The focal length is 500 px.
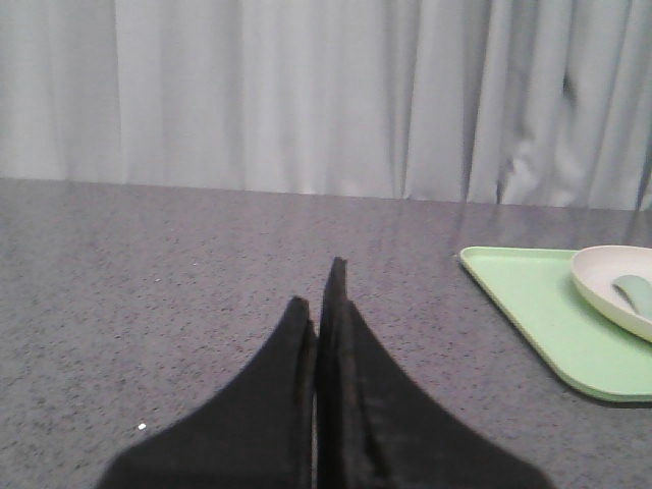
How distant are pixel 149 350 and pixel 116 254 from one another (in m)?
0.193

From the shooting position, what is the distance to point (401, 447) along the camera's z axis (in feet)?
0.205

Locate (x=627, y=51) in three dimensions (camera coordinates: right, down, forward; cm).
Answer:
(46.8, -26.6, 78.5)

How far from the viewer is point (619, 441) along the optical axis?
33.4 centimetres

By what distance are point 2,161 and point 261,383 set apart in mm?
831

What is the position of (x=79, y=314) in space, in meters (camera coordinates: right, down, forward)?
(-0.209, 0.078, 0.427)

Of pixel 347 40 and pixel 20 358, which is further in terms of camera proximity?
pixel 347 40

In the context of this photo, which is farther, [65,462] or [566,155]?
[566,155]

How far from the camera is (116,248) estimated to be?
0.558m

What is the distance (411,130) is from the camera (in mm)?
794

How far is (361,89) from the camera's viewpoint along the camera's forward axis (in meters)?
0.768

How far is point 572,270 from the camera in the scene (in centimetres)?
51.4

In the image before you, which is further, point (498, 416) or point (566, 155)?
point (566, 155)

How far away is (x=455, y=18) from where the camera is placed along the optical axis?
0.737 m

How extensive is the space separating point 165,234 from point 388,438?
0.576m

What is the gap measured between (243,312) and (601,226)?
1.959 feet

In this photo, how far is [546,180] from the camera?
2.795 feet

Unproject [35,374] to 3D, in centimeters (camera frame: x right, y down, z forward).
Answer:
(-20.4, 10.7, 35.2)

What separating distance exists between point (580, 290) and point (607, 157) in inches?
17.79

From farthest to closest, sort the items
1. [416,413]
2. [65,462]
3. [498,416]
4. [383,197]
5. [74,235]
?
[383,197], [74,235], [498,416], [65,462], [416,413]

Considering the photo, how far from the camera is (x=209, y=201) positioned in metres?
0.736

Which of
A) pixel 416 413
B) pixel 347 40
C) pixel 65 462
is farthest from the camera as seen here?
pixel 347 40

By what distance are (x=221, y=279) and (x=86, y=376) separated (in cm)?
17.3
